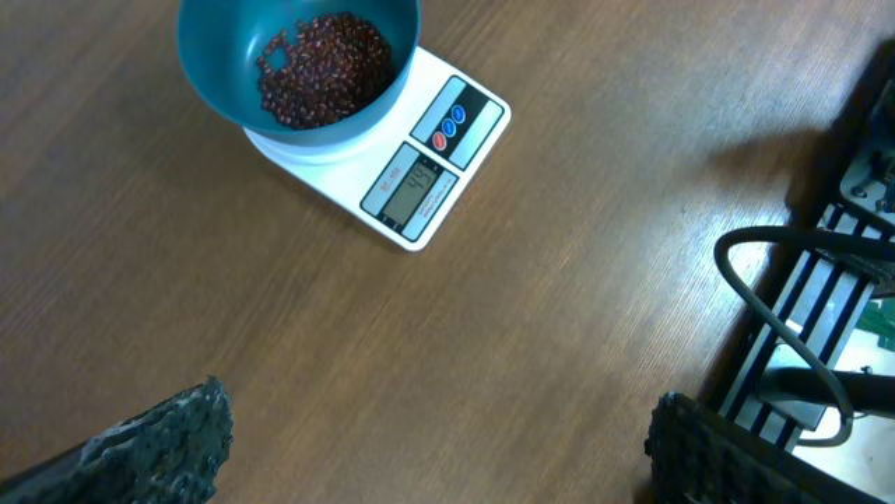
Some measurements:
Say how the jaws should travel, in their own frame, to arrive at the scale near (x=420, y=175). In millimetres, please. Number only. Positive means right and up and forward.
(-23, -37, +297)
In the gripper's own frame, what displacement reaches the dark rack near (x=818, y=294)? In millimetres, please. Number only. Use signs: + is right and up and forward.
(+298, -117, +239)
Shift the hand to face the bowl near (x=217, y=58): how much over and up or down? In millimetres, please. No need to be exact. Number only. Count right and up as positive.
(-174, +54)
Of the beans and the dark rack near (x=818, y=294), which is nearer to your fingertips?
beans
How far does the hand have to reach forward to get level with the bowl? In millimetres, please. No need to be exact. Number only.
299
